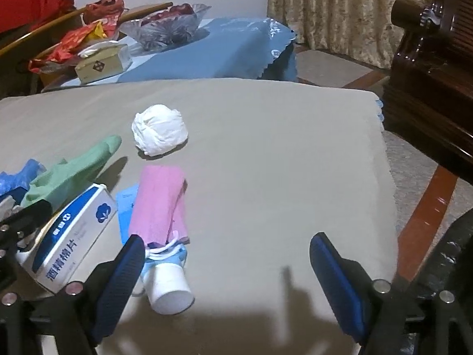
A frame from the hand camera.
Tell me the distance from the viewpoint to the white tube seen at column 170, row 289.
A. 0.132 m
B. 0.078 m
A. 0.132 m
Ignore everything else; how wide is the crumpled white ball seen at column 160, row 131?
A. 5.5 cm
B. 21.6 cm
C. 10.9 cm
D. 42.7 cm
A. 5.5 cm
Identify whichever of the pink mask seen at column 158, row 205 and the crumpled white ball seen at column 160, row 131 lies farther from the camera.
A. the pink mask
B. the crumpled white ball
B. the crumpled white ball
